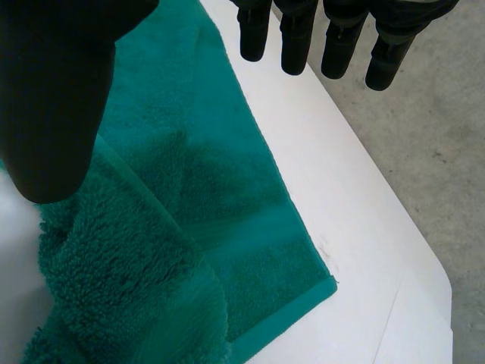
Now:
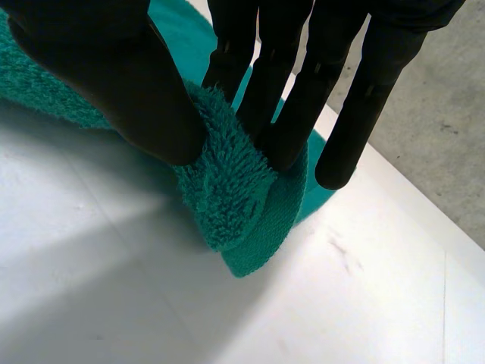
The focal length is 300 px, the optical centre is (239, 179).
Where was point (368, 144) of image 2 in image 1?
[367, 153]
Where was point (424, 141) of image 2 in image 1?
[416, 162]
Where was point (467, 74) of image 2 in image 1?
[468, 114]
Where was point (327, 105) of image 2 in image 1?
[339, 111]
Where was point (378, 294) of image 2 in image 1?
[345, 291]
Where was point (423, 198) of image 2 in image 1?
[403, 211]
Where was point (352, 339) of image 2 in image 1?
[321, 320]
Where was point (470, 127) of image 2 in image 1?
[458, 159]
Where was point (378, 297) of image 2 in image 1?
[345, 293]
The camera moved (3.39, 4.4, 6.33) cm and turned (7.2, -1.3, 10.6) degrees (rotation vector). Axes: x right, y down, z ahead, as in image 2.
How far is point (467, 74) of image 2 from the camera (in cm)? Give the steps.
Match in image 1: (468, 114)
Lens distortion: small
Corrected for the turn = (468, 114) rotated by (-7.2, 1.3, -10.6) degrees = (460, 111)
Shift in y = 111 - 74 = 37 px
Pixels from centre = 111 - 179 = -68 px
Depth = (focal length × move down - pixels from centre × move ahead) / shift = (300 × 4.4 - (-68) × 6.33) / 37 = (1320 - (-430.44)) / 37 = 1750.44 / 37 = 47.3 cm
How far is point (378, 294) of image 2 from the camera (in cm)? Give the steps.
Match in image 1: (345, 291)
Lens distortion: small
Corrected for the turn = (345, 291) rotated by (-7.2, 1.3, -10.6) degrees = (382, 313)
Shift in y = 313 - 294 = 19 px
Pixels from centre = 313 - 179 = 134 px
Depth = (focal length × move down - pixels from centre × move ahead) / shift = (300 × 4.4 - 134 × 6.33) / 19 = (1320 - 848.22) / 19 = 471.78 / 19 = 24.8 cm
